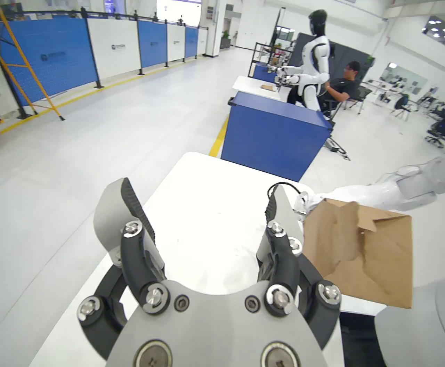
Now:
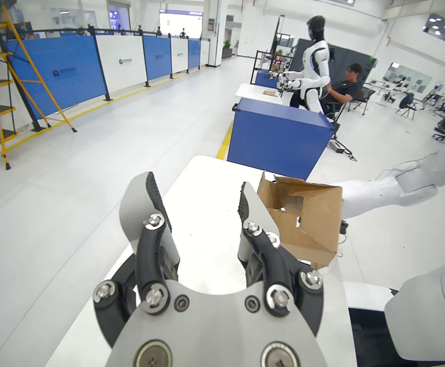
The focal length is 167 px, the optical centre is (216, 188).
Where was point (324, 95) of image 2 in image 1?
[322, 92]
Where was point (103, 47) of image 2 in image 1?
[95, 31]
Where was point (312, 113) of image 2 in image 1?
[309, 111]
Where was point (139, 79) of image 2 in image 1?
[133, 66]
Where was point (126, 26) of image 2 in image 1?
[121, 11]
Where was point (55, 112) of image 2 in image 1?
[42, 99]
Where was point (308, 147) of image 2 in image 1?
[304, 147]
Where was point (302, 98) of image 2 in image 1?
[300, 95]
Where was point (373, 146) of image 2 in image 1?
[367, 146]
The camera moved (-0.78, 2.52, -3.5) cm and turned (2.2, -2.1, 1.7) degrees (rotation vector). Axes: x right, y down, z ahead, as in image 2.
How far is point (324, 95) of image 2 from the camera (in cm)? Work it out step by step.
Same point in image 1: (322, 92)
Lens distortion: too large to triangulate
Depth by eye: about 212.4 cm
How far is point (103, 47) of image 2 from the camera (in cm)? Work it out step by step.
Same point in image 1: (95, 31)
Lens distortion: too large to triangulate
Depth by eye: about 269.4 cm
